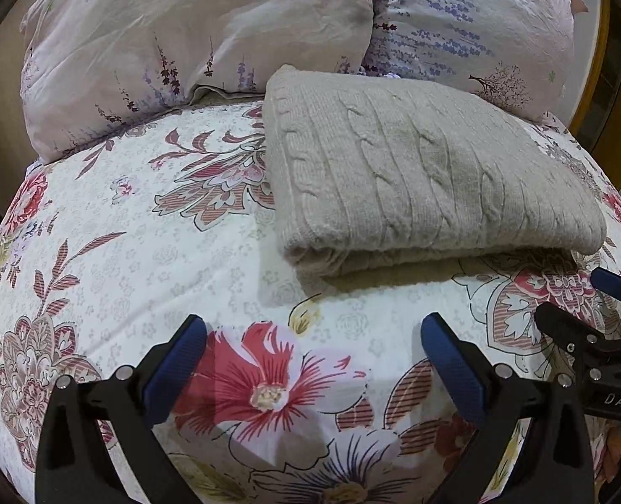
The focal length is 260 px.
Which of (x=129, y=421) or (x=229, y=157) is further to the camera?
(x=229, y=157)

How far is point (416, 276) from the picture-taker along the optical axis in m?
0.133

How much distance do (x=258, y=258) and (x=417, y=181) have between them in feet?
0.294

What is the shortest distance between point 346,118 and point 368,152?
0.087 ft

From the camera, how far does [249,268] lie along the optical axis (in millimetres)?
135

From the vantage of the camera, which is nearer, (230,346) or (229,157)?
(230,346)

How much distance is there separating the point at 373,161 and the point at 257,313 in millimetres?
88

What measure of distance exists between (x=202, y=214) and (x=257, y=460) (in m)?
0.145

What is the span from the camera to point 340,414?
9.3 centimetres

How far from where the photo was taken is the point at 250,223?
0.502ft

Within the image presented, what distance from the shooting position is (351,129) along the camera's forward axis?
0.115 meters

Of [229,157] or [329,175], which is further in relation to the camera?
[229,157]

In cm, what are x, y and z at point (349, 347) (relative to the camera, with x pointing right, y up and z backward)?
(1.8, -4.4, -11.1)

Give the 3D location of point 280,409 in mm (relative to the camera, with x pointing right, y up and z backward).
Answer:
(-13, -67, -94)

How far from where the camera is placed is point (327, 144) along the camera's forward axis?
0.112m

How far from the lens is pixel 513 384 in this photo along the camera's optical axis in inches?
2.14

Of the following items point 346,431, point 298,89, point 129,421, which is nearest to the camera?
point 129,421

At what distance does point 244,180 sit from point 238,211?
0.101 ft

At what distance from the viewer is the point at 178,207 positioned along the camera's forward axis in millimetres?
163

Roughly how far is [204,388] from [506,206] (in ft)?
0.551

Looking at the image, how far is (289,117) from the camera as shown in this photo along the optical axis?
0.123 metres

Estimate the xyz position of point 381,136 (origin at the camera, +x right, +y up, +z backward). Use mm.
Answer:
(34, 55, -112)

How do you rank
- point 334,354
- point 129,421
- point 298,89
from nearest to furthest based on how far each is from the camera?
1. point 129,421
2. point 334,354
3. point 298,89
